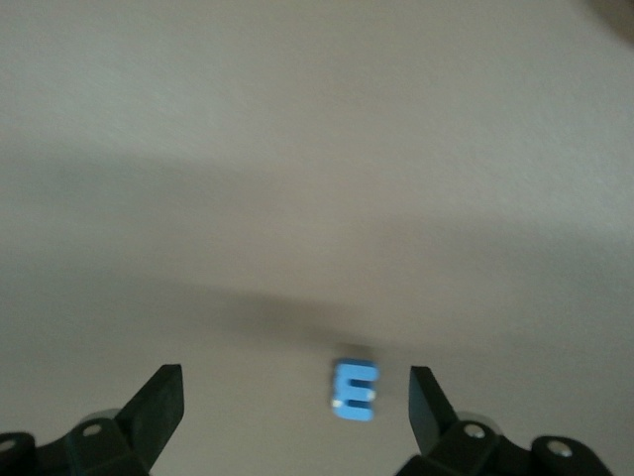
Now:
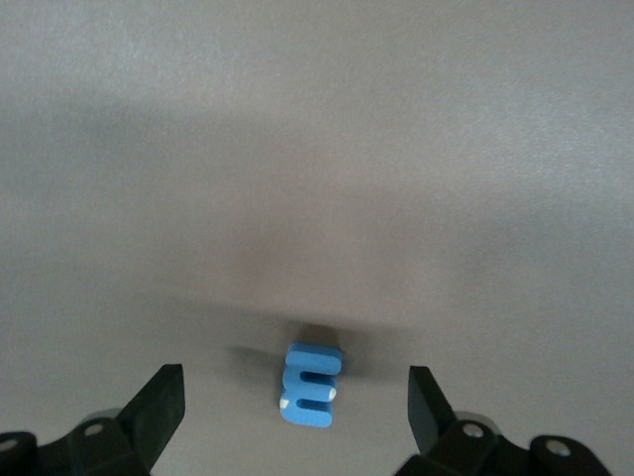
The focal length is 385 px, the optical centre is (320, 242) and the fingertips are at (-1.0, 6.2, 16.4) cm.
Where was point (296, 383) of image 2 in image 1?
[345, 388]
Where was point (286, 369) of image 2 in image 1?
[337, 377]
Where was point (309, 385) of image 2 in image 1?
[355, 389]
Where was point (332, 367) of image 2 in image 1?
[371, 375]
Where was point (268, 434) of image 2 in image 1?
[323, 427]
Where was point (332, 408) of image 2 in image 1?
[373, 406]
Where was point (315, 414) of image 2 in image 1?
[360, 410]
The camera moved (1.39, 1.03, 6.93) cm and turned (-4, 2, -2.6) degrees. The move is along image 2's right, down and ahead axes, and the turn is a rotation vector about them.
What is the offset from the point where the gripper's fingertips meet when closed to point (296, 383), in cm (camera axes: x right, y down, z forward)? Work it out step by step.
In image 1: (345, 388)
Lens distortion: small
Without the rotation = (345, 388) rotated by (4, -2, 2.6) degrees = (325, 358)
Disparity in x = 325 - 296 = 29 px
Pixels from centre = 325 - 320 = 5 px
Depth = (focal length × move right - pixels from centre × move ahead) / disparity = (385 × 1.39 - 5 × 6.93) / 29 = (535.15 - 34.65) / 29 = 500.5 / 29 = 17.3 cm
Right of the camera = (x - centre x) × depth / focal length = (296 - 320) × 17.3 / 385 = -1.1 cm
Down from the camera = (y - centre y) × depth / focal length = (383 - 242) × 17.3 / 385 = 6.3 cm
From the fingertips = (right, down, depth) - fingertips = (-1.1, 6.3, 17.3) - (-1.0, 6.2, 16.4) = (-0.1, 0.1, 0.9) cm
If I closed now, would that point be between the fingertips? maybe
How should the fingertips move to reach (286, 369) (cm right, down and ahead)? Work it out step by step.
In image 1: (337, 377)
Lens distortion: small
Without the rotation = (337, 377) rotated by (4, -2, 2.6) degrees = (318, 348)
Disparity in x = 318 - 286 = 32 px
Pixels from centre = 318 - 320 = -2 px
Depth = (focal length × move right - pixels from centre × move ahead) / disparity = (385 × 1.39 - (-2) × 6.93) / 32 = (535.15 - (-13.86)) / 32 = 549.01 / 32 = 17.2 cm
Right of the camera = (x - centre x) × depth / focal length = (286 - 320) × 17.2 / 385 = -1.5 cm
Down from the camera = (y - centre y) × depth / focal length = (369 - 242) × 17.2 / 385 = 5.7 cm
From the fingertips = (right, down, depth) - fingertips = (-1.5, 5.7, 17.2) - (-1.0, 6.2, 16.4) = (-0.5, -0.5, 0.8) cm
If I closed now, would that point be between the fingertips? maybe
